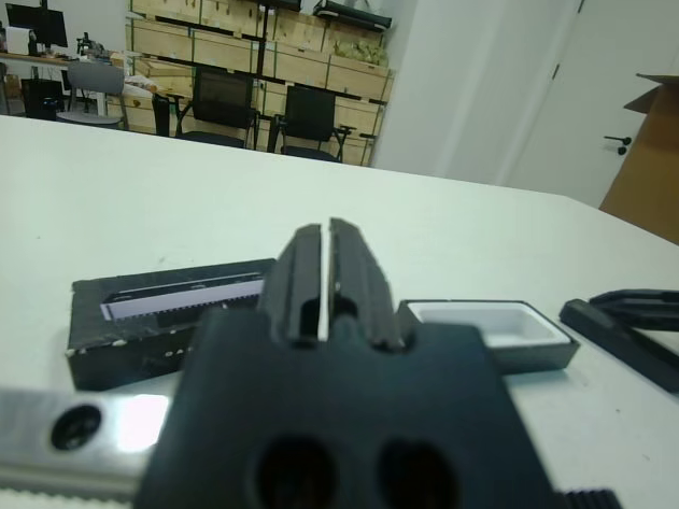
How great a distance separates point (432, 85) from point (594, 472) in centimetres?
288.5

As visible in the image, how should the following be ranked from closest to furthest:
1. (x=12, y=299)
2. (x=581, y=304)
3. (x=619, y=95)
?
(x=12, y=299), (x=581, y=304), (x=619, y=95)

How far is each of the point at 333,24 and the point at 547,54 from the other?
1.68 metres

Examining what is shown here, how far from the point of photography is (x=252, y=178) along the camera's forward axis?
45.4 centimetres

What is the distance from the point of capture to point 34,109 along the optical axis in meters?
2.06

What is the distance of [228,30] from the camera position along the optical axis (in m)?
2.34

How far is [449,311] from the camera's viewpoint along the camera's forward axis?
0.21 meters

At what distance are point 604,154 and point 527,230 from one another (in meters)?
2.08

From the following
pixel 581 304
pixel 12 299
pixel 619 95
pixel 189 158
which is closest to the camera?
pixel 12 299

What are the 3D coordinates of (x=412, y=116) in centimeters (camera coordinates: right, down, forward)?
(60.3, -114.1, 267.0)

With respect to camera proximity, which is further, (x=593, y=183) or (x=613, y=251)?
(x=593, y=183)

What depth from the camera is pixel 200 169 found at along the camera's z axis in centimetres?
44.3

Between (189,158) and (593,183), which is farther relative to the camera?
(593,183)

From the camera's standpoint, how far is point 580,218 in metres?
0.66

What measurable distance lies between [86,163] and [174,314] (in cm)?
35.4

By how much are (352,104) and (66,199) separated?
267.4 cm

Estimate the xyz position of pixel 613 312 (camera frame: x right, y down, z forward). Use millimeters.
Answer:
(225, 48, 267)

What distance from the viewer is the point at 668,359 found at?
0.748 feet

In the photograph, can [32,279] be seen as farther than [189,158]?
No

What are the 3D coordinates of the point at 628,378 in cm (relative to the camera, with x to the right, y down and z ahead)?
(20.6, 8.8, 22.9)

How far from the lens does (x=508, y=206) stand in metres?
0.63

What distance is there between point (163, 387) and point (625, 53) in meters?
2.84

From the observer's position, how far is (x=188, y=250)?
0.825ft
